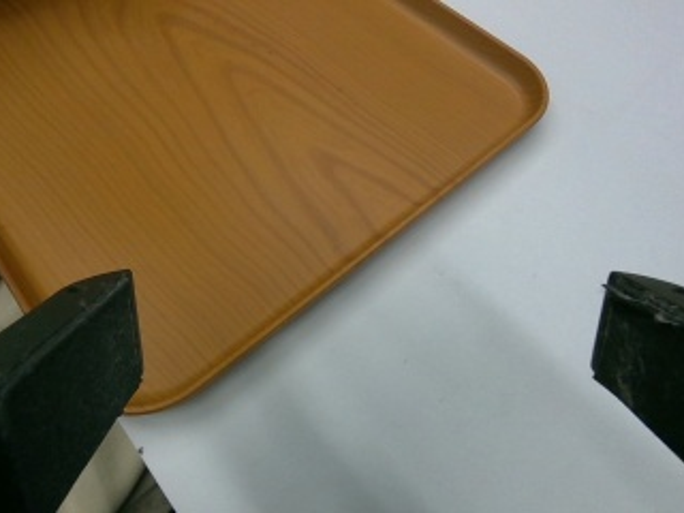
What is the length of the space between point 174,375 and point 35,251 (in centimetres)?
8.8

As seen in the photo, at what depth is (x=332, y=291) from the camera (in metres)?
0.197

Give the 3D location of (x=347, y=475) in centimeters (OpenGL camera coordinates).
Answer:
(0.2, -7.7, -16.3)

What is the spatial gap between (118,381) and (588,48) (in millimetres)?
305

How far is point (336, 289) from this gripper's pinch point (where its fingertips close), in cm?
8.5

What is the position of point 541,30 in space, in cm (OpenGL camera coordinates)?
(12.0, 13.6, -28.3)

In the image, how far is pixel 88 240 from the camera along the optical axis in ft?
0.663

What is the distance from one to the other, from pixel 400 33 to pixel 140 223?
0.184 meters

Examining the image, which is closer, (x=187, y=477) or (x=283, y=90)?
(x=187, y=477)

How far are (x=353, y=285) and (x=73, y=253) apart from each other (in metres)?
0.123

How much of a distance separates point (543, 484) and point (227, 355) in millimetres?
123

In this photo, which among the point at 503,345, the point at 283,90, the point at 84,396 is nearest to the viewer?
the point at 84,396

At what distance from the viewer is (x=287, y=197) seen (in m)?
0.216

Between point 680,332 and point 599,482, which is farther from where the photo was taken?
point 599,482

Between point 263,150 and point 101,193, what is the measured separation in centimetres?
7.9

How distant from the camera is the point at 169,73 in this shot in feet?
0.828

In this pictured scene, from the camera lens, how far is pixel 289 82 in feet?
0.825

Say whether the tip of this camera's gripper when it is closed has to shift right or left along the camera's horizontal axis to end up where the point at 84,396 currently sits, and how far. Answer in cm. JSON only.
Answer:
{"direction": "left", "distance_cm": 4.5}

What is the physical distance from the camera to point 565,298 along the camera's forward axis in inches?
7.83

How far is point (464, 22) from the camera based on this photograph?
0.878 ft

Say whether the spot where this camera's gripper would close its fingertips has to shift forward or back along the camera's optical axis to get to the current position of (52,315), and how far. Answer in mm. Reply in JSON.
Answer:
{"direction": "back", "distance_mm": 42}

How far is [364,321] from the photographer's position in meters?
0.191

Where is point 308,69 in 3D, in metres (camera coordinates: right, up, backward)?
(-0.019, 0.104, -0.257)

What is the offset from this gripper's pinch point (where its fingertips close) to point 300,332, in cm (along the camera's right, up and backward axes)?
(-2.1, -2.4, -7.5)

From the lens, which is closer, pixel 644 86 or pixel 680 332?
pixel 680 332

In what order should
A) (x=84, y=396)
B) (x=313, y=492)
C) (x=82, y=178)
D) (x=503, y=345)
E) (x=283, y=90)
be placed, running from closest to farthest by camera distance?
1. (x=84, y=396)
2. (x=313, y=492)
3. (x=503, y=345)
4. (x=82, y=178)
5. (x=283, y=90)

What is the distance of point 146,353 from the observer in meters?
0.179
